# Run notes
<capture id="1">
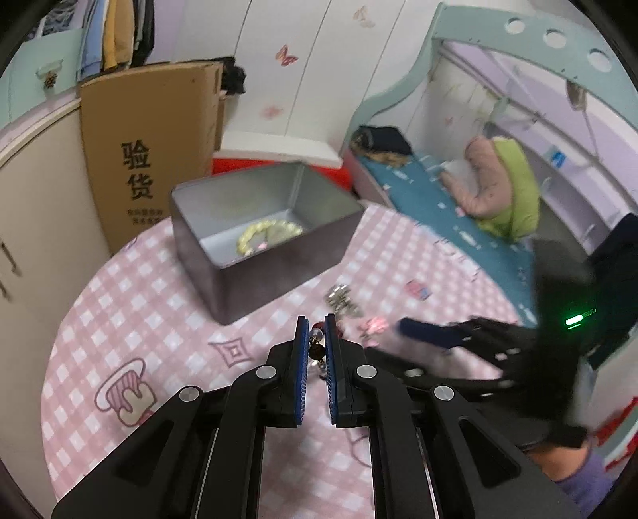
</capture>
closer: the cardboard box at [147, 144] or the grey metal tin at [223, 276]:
the grey metal tin
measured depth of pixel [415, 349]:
206 mm
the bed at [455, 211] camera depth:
1211 mm
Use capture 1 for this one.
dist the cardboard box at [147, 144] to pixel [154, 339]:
705 mm
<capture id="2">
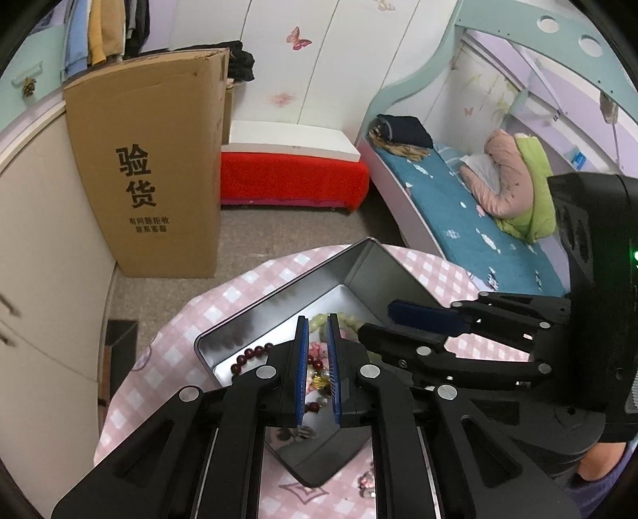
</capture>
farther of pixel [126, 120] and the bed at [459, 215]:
the bed at [459, 215]
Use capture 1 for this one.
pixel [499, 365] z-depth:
130 mm
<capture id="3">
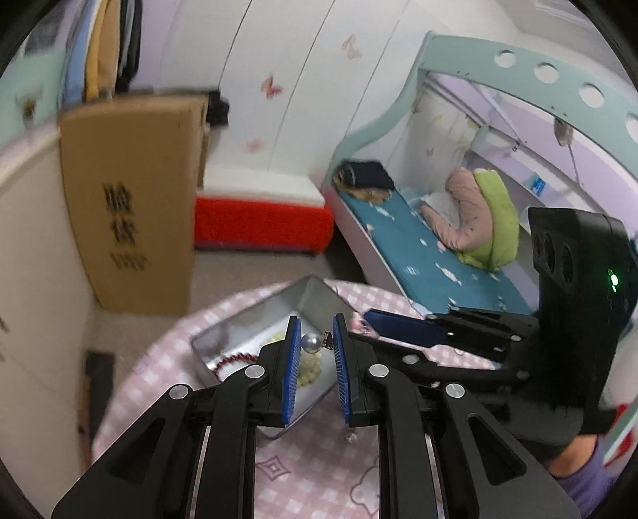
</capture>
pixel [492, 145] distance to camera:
1485 mm
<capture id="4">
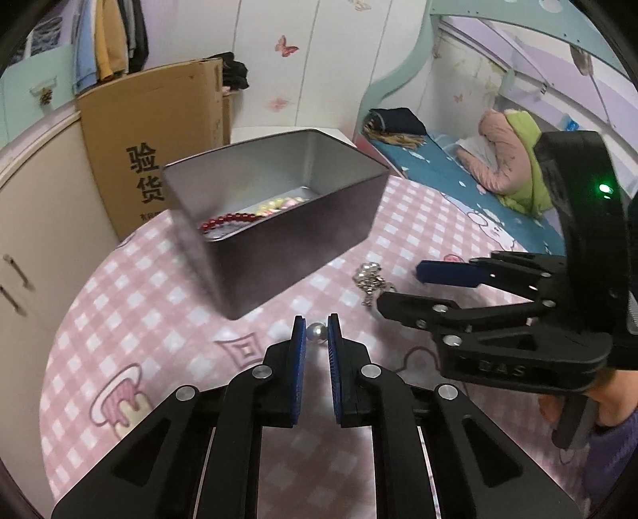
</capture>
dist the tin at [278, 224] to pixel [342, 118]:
1501 mm
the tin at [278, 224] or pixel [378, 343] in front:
the tin at [278, 224]
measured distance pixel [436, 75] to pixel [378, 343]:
1791 mm
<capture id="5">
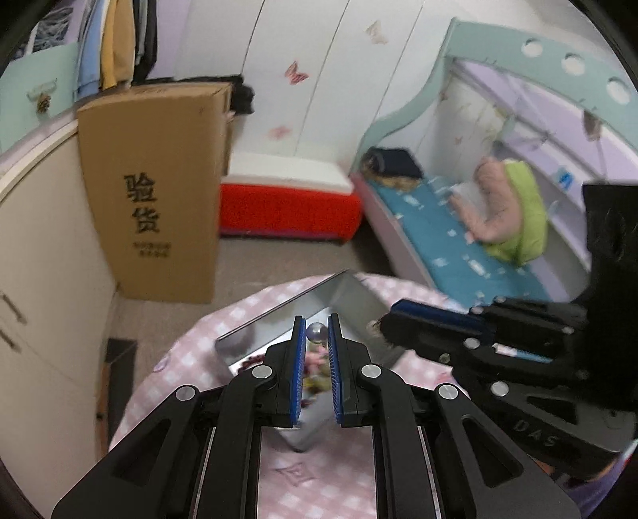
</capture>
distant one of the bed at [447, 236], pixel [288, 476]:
the bed at [447, 236]
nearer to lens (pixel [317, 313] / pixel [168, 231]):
pixel [317, 313]
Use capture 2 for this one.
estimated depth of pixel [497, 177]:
1083 mm
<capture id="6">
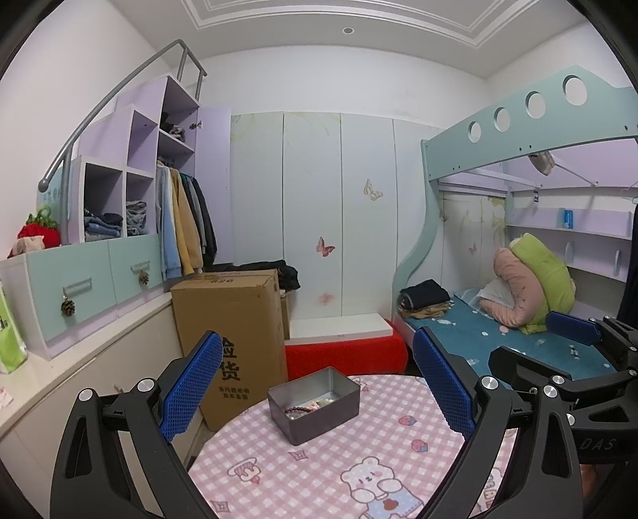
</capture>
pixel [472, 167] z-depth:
1067 mm
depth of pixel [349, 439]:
339 mm
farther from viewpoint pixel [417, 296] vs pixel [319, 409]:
pixel [417, 296]
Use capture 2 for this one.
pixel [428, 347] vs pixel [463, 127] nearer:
pixel [428, 347]
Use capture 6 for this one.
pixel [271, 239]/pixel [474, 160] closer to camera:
pixel [474, 160]
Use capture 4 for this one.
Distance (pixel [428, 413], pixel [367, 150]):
1425 mm
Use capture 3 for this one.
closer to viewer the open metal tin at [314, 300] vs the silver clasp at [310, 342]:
the silver clasp
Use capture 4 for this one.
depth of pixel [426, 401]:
67 mm
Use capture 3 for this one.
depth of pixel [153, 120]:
432 mm
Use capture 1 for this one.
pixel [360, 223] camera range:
312 mm
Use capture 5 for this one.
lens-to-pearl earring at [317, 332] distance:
126 mm
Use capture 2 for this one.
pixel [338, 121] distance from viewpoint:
1256 mm
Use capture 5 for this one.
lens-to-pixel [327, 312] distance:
275 mm
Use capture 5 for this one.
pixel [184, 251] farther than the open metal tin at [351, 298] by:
541 mm
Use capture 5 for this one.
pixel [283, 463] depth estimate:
155 mm
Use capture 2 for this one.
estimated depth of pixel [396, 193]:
1064 mm
